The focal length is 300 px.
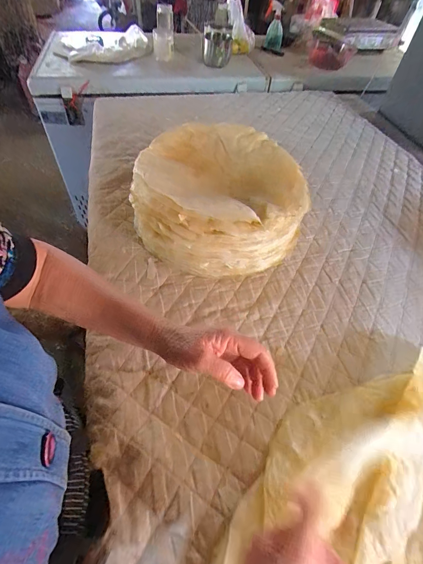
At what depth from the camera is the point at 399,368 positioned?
1.693 feet

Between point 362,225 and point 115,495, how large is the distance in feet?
2.49

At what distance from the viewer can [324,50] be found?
143.7 centimetres

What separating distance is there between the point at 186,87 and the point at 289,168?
622 millimetres

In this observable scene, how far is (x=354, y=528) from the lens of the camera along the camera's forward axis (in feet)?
1.21

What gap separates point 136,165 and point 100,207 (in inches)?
7.52

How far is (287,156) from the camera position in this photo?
644 mm

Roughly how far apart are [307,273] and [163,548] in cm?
51.6

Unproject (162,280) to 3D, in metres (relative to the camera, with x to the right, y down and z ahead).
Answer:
(-0.098, -0.002, 0.591)

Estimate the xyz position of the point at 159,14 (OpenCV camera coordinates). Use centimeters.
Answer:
(-20.5, -105.8, 117.4)

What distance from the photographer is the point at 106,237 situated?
656 millimetres

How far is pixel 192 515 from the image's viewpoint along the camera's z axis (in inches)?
14.77

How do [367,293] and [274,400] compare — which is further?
[367,293]

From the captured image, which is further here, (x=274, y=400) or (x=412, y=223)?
(x=412, y=223)

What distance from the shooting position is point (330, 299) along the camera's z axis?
0.60 meters

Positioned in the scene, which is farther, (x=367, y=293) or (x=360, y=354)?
(x=367, y=293)

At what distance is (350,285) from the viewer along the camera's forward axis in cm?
62.9

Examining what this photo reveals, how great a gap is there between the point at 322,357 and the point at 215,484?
0.27 metres

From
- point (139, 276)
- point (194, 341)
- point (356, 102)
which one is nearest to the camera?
point (194, 341)

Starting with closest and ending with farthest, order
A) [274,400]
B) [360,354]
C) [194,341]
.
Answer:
[194,341], [274,400], [360,354]

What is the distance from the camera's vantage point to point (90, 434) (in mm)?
422

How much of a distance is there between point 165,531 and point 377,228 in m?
0.76

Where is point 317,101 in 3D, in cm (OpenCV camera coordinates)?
(39.9, -67.9, 111.3)
